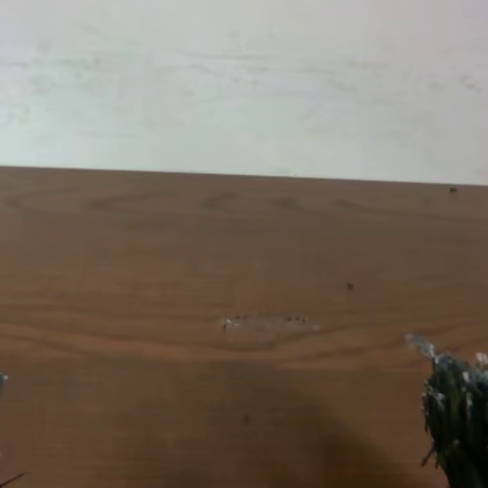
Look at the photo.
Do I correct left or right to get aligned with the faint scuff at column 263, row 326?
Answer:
Right.
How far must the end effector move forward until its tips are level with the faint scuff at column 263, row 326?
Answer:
~22.6 cm.
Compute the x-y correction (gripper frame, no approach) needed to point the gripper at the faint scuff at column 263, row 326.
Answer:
5.2 cm to the right, 13.9 cm down.
